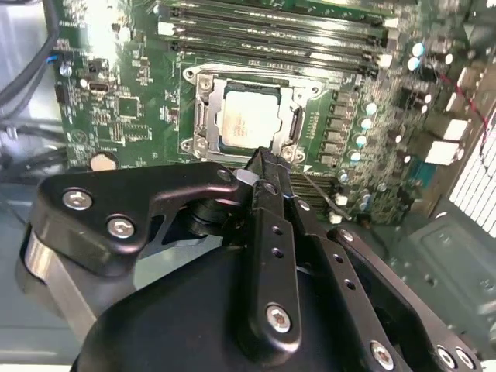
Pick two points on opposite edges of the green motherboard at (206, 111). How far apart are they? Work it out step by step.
True size ≈ 29.2 cm
Opposite edges: (61, 111), (443, 111)
Size in pixels = 443 − 61 = 382 px
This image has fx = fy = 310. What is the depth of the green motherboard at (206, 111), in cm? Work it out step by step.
Distance from the camera = focal length × true size / size in pixels = 310 × 29.2 / 382 = 23.7 cm
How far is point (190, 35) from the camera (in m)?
0.21
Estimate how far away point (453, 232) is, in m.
0.22
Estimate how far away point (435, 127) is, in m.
0.23
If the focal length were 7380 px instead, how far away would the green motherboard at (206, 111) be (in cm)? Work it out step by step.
Distance from the camera = focal length × true size / size in pixels = 7380 × 29.2 / 382 = 564.1 cm
